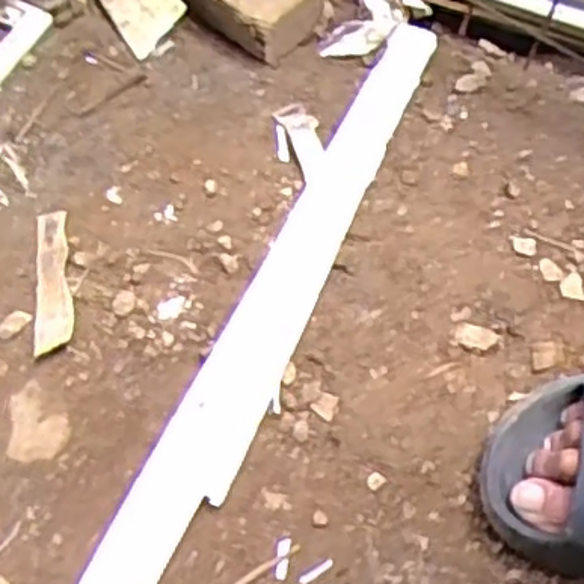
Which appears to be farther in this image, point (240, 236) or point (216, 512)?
point (240, 236)

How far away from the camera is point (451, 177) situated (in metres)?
0.657

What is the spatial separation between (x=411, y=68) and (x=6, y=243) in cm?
33.6

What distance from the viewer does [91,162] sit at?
679 millimetres

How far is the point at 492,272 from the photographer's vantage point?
2.042 ft

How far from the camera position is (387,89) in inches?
27.65

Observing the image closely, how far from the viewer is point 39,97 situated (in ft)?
2.343

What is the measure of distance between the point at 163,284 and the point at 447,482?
0.754ft

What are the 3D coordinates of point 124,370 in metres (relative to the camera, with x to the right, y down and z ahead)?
(-0.110, 0.051, 0.602)

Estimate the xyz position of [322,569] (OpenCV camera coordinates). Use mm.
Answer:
(18, 167, 551)

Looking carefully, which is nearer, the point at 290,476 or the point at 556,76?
the point at 290,476

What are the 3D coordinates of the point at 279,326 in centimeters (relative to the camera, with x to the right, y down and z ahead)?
(-0.8, 2.3, 61.0)

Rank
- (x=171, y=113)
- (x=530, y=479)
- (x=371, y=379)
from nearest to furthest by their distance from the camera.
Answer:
1. (x=530, y=479)
2. (x=371, y=379)
3. (x=171, y=113)

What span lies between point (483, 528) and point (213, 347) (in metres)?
0.204

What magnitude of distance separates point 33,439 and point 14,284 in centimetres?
11.3

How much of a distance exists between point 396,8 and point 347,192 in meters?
0.191

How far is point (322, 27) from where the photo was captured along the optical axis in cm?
76.1

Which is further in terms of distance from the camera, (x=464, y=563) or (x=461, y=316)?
(x=461, y=316)

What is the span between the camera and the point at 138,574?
1.776 ft

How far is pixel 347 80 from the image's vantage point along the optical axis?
71.2 centimetres

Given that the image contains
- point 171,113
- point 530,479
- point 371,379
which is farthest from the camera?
point 171,113

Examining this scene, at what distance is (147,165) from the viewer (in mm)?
670
